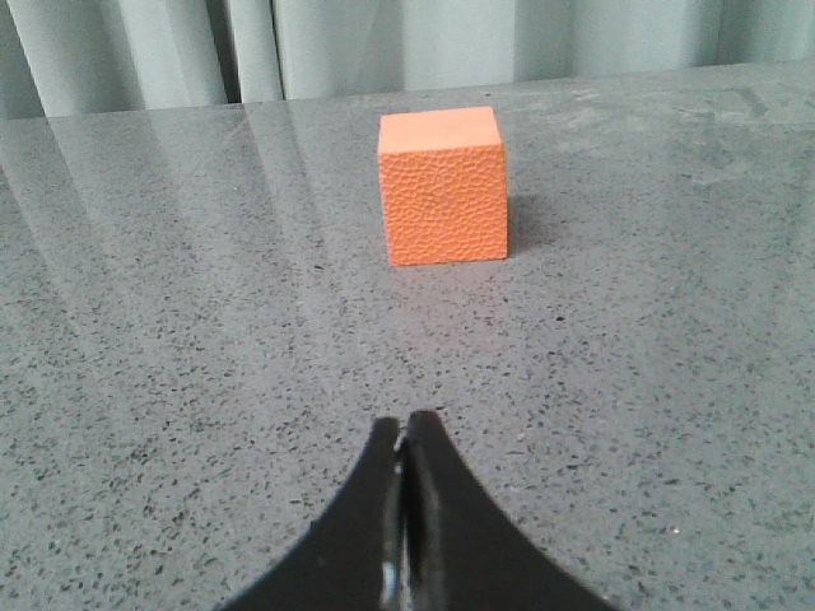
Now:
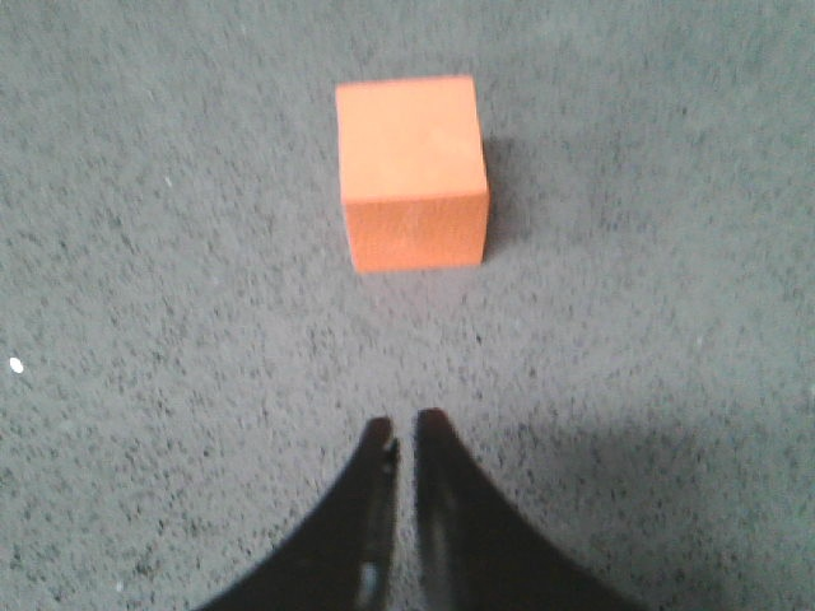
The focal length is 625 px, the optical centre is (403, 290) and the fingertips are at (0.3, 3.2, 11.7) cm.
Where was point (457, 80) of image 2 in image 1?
[480, 107]
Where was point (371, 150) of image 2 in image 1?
[406, 134]
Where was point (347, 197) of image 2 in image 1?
[382, 153]
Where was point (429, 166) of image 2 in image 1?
[454, 136]
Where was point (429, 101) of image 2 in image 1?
[457, 115]
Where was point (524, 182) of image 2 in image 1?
[546, 215]
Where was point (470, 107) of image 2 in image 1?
[490, 116]
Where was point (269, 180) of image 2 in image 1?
[322, 223]
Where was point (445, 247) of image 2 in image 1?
[471, 229]
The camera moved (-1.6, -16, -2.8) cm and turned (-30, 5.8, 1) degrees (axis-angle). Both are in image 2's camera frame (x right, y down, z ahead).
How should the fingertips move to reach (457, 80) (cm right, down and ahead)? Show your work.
In image 1: (480, 107)
Lens distortion: small
Corrected for the turn = (480, 107) rotated by (30, -5.8, -1) degrees = (424, -362)
Shift in y = -362 - 80 = -442 px
Pixels from centre = -362 - 290 = -652 px
Depth = (focal length * move down - pixels from centre * move ahead) / shift = (625 * (-16) - (-652) * (-2.8)) / (-442) = (-10000 - 1825.6) / (-442) = -11825.6 / (-442) = 26.8 cm
Right of the camera = (x - centre x) * depth / focal length = (457 - 403) * 26.8 / 625 = 2.3 cm
Down from the camera = (y - centre y) * depth / focal length = (80 - 290) * 26.8 / 625 = -9.0 cm
From the fingertips = (right, down, depth) - fingertips = (2.3, -9.0, 26.8) - (0.3, 3.2, 11.7) = (2.0, -12.2, 15.1) cm
Would closing now pinch that exact spot? no
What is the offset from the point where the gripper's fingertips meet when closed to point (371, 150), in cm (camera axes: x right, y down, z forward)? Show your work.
In image 1: (406, 134)
Lens distortion: small
Corrected for the turn = (406, 134) rotated by (30, -5.8, -1) degrees = (323, -316)
Shift in y = -316 - 150 = -466 px
Pixels from centre = -316 - 290 = -606 px
Depth = (focal length * move down - pixels from centre * move ahead) / shift = (625 * (-16) - (-606) * (-2.8)) / (-466) = (-10000 - 1696.8) / (-466) = -11696.8 / (-466) = 25.1 cm
Right of the camera = (x - centre x) * depth / focal length = (371 - 403) * 25.1 / 625 = -1.3 cm
Down from the camera = (y - centre y) * depth / focal length = (150 - 290) * 25.1 / 625 = -5.6 cm
From the fingertips = (right, down, depth) - fingertips = (-1.3, -5.6, 25.1) - (0.3, 3.2, 11.7) = (-1.6, -8.8, 13.4) cm
Would closing now pinch that exact spot? no
